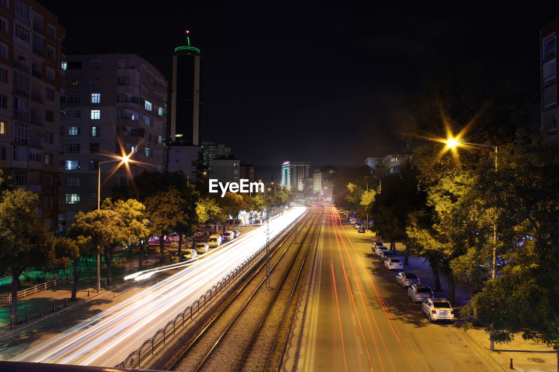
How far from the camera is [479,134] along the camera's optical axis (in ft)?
74.2

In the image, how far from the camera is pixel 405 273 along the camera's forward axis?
30750 millimetres

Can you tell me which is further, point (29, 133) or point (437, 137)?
point (29, 133)

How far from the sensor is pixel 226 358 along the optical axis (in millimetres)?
17141

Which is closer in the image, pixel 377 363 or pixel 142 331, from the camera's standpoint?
pixel 377 363

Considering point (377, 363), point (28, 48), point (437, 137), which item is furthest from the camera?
point (28, 48)

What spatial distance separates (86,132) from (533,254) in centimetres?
5320

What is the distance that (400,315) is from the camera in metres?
23.3

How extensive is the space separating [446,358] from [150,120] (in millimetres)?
50824

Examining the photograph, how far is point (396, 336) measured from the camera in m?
19.6

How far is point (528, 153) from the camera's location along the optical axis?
11906 mm

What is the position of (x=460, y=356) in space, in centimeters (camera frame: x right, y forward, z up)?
(814, 1711, -768)

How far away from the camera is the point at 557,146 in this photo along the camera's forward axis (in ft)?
40.6

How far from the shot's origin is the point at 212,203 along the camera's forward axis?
56.7 meters

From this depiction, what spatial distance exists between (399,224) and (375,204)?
24.5 ft

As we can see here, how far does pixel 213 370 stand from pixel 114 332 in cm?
671

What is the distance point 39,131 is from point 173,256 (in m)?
19.2

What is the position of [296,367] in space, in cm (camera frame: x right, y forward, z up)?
(69, 1575, -750)

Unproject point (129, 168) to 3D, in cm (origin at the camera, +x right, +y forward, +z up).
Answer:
(-2030, 5159, 242)

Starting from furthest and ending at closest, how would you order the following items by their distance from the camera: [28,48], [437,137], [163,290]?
[28,48]
[163,290]
[437,137]

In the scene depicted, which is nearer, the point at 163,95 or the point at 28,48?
the point at 28,48

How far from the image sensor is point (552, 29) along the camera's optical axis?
1436 inches

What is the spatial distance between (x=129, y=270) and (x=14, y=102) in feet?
62.4
